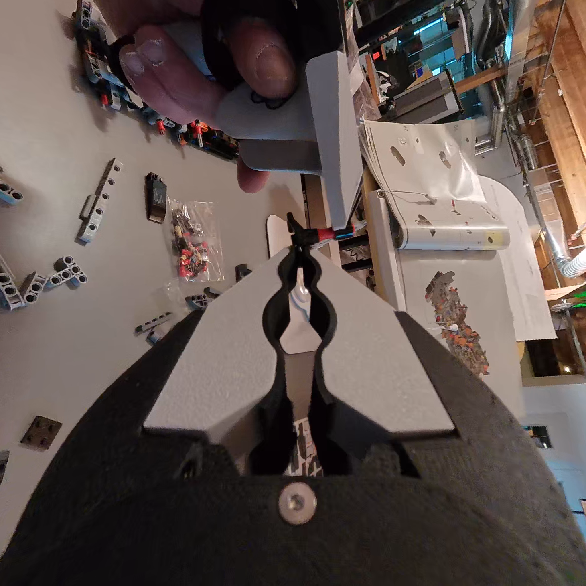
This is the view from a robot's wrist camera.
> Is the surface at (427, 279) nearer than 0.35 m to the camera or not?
no
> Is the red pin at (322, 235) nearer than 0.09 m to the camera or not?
no
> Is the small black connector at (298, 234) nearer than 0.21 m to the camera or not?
yes
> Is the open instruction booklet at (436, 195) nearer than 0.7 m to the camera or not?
yes
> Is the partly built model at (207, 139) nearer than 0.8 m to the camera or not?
yes
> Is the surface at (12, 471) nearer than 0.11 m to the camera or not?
no
